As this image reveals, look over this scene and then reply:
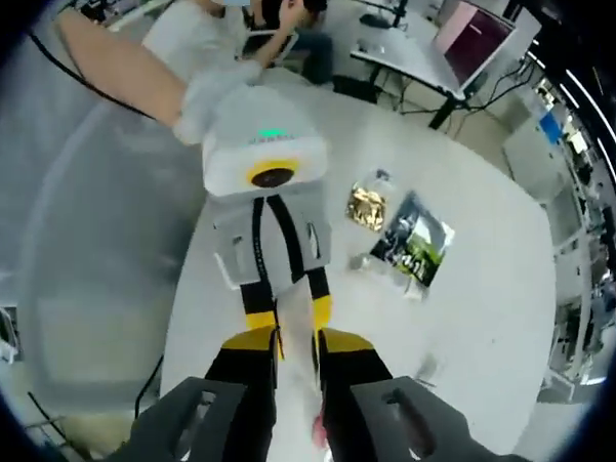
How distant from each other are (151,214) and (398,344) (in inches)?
16.36

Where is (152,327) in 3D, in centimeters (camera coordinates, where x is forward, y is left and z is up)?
(23.5, 22.7, -14.2)

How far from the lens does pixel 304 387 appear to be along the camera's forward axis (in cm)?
23.8

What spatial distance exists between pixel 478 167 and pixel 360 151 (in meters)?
0.371

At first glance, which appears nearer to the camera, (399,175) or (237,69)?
(237,69)

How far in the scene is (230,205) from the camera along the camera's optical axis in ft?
0.477

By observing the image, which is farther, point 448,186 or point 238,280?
point 448,186

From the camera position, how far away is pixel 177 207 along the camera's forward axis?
298mm

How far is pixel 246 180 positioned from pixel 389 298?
0.272 metres

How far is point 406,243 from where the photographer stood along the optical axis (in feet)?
1.060

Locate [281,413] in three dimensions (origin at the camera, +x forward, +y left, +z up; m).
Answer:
(0.219, 0.034, -0.251)

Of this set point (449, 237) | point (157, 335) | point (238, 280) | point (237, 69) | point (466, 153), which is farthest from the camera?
point (466, 153)

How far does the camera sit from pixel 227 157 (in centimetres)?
8.9

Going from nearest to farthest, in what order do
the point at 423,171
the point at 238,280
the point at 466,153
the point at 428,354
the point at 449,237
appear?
the point at 238,280, the point at 428,354, the point at 449,237, the point at 423,171, the point at 466,153

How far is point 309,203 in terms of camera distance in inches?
6.33

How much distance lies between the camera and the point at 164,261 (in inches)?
10.79

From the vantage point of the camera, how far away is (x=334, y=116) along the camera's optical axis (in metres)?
0.393

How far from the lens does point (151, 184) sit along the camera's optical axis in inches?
10.19

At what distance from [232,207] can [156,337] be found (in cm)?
25.9

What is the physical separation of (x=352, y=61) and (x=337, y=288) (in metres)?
1.757

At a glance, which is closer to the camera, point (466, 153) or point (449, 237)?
point (449, 237)

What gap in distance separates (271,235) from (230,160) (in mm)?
212

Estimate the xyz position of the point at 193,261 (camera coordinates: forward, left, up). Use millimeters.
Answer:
(269, 159, -42)
